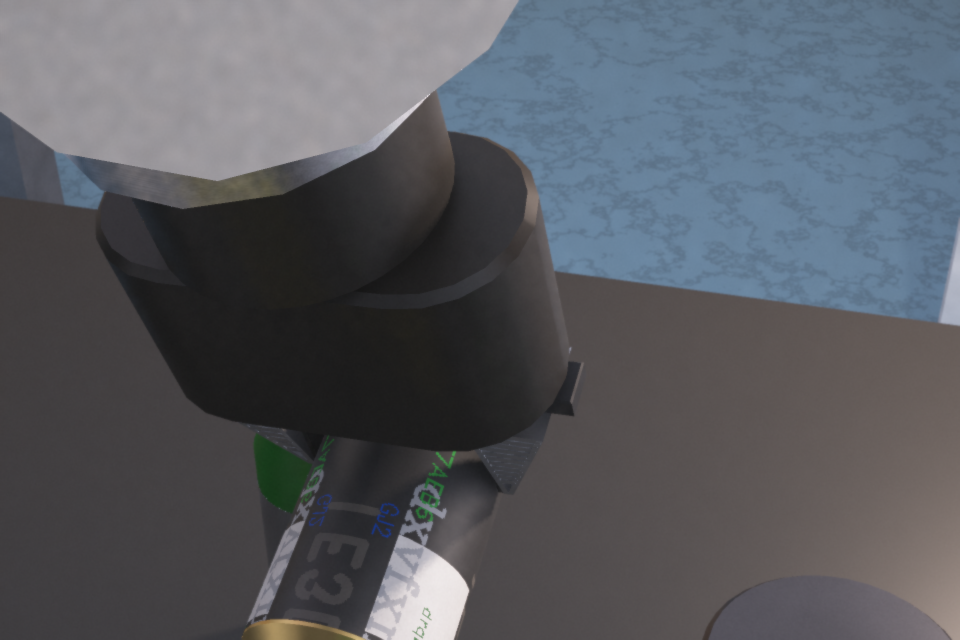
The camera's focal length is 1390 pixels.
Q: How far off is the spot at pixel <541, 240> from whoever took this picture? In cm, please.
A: About 30 cm
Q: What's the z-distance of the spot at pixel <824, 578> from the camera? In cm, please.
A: About 43 cm
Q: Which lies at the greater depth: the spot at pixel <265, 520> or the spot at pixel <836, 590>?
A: The spot at pixel <265, 520>
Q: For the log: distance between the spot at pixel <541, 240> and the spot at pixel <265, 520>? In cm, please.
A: About 25 cm
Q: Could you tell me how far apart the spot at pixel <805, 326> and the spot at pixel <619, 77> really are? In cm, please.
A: About 227 cm
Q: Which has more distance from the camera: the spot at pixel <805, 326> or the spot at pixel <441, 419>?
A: The spot at pixel <805, 326>
